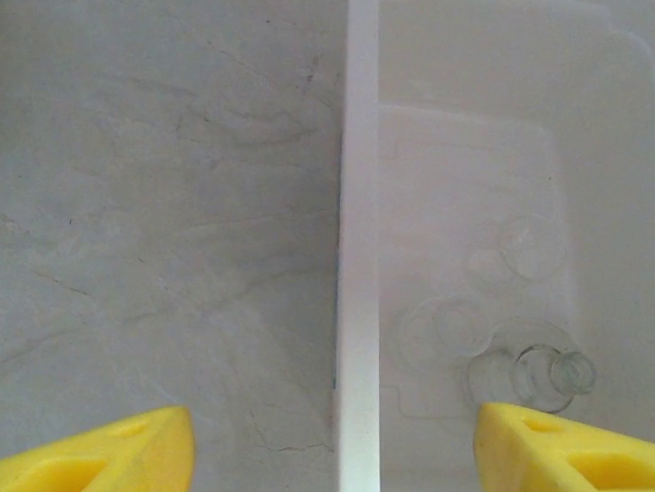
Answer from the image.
Which is farther from the spot the photo was taken from, the surface at x=357, y=459 or the surface at x=519, y=371?
Answer: surface at x=519, y=371
distance camera the surface at x=410, y=323
Give it in inches.
Answer: 13.0
How far away from the viewer does the surface at x=40, y=425 sit? Give it in inches.
Answer: 11.0
What's the straight distance from the surface at x=357, y=459 over to the surface at x=519, y=371? Give it in inches.
Answer: 6.6
is the surface at x=623, y=397 more distant from the lens than the surface at x=94, y=62
True or false?
Answer: False.
Work out how far the surface at x=250, y=231 is from the camera's viewpoint. Give it in inches.
Answer: 13.2
How far is it from the surface at x=250, y=231 over to the surface at x=40, y=425? Give it in inches.
Answer: 7.0
